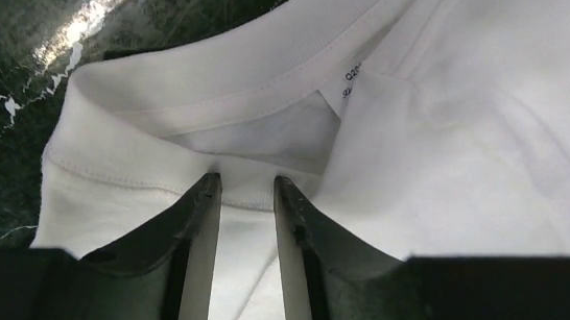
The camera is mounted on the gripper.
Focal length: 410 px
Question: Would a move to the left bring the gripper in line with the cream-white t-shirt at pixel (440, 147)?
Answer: no

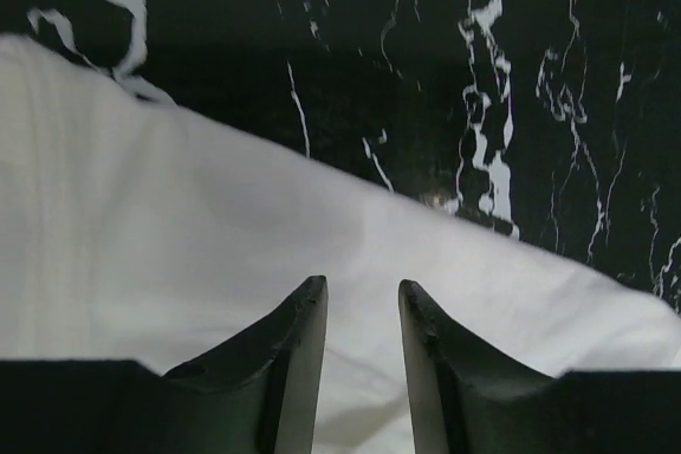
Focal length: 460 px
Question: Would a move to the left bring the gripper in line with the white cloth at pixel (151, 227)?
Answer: yes

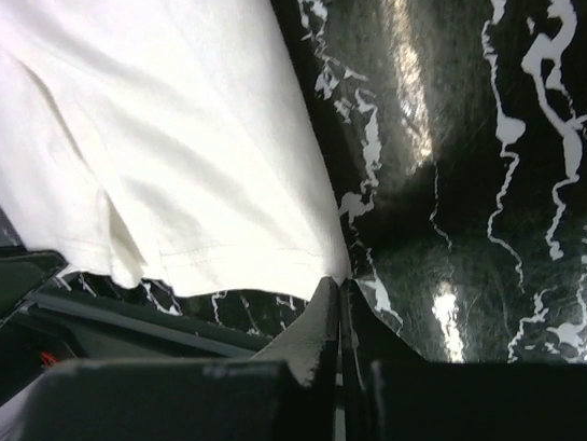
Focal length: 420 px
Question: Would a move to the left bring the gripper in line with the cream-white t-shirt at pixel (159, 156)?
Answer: yes

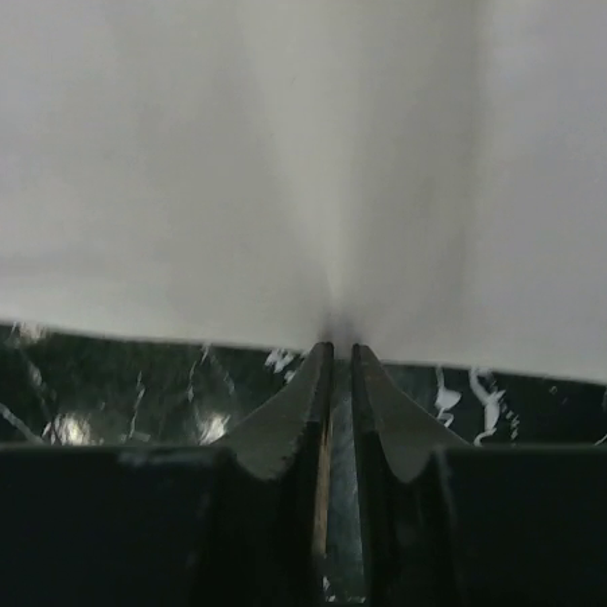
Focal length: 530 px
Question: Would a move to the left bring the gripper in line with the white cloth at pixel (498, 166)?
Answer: no

